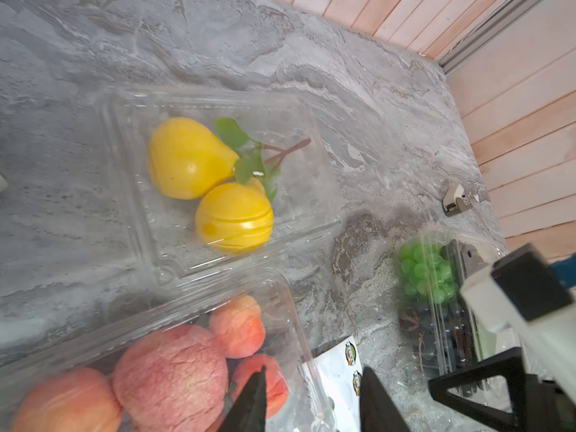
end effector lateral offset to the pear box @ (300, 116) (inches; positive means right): -0.6
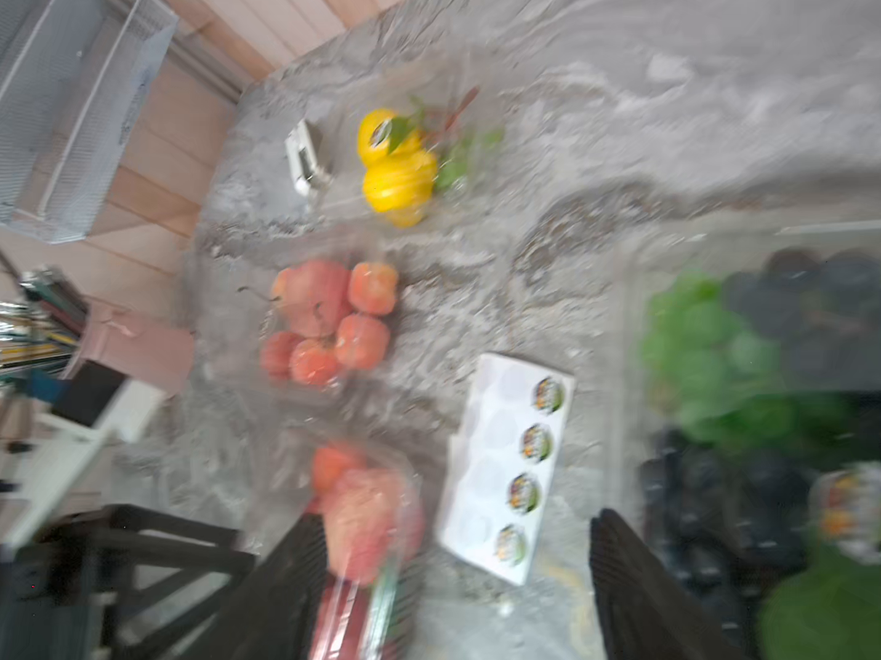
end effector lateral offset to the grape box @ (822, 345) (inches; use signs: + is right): 5.0
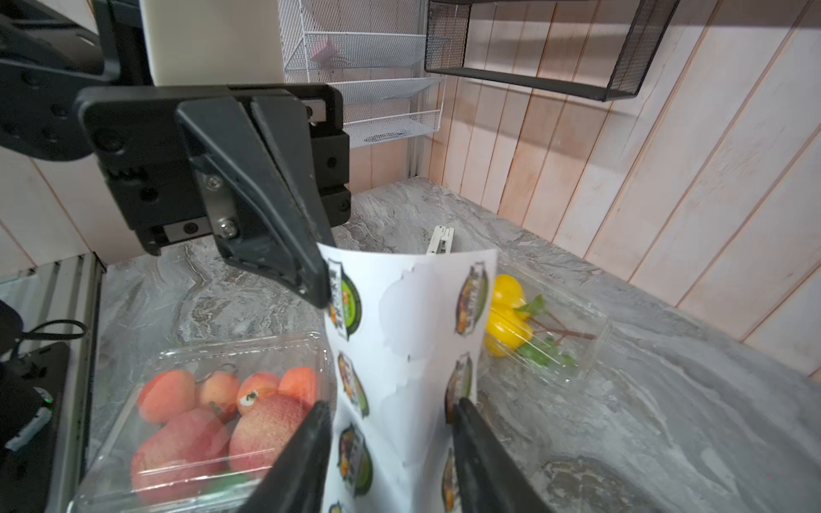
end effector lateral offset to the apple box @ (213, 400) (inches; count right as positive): -6.6
